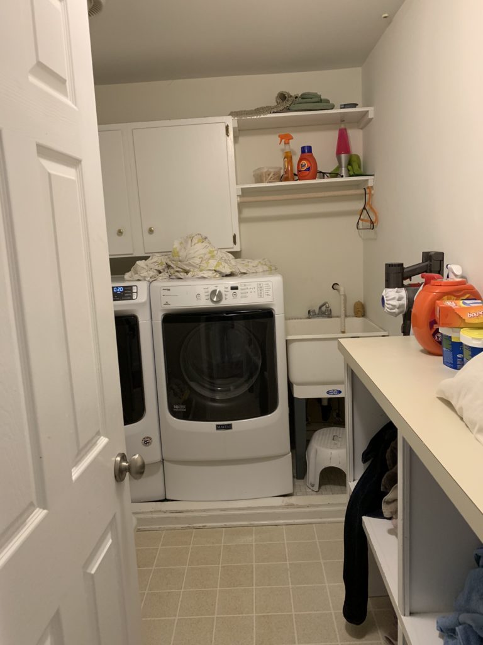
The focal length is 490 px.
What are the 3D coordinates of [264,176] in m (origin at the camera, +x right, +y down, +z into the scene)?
(0.13, -0.85, 2.89)

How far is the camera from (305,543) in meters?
2.21

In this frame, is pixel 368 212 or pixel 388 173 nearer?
pixel 388 173

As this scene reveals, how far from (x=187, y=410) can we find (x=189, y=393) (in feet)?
0.30

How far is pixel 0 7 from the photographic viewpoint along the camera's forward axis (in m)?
0.67

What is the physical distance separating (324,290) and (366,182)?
0.71 meters

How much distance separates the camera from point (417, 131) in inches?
79.1

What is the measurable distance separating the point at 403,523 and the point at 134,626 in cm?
67

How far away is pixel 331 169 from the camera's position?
3098 millimetres

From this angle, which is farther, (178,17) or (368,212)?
(368,212)

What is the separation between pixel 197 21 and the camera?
2.22 meters

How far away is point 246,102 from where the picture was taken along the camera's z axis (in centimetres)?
302

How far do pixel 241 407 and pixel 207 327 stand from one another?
44 cm

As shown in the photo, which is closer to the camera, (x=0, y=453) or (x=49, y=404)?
(x=0, y=453)

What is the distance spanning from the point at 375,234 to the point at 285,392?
1076 millimetres

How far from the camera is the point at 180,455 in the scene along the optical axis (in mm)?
2539

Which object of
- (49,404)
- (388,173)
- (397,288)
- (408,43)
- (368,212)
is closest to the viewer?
(49,404)

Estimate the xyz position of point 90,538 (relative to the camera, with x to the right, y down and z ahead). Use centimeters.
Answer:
(-28, 40, 91)

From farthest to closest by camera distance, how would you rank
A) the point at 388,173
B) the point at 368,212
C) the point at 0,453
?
the point at 368,212, the point at 388,173, the point at 0,453

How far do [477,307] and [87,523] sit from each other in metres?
1.03

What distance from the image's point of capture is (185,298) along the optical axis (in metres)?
2.40

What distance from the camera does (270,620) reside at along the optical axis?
1788mm

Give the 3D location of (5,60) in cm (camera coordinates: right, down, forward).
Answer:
(-32, -36, 68)
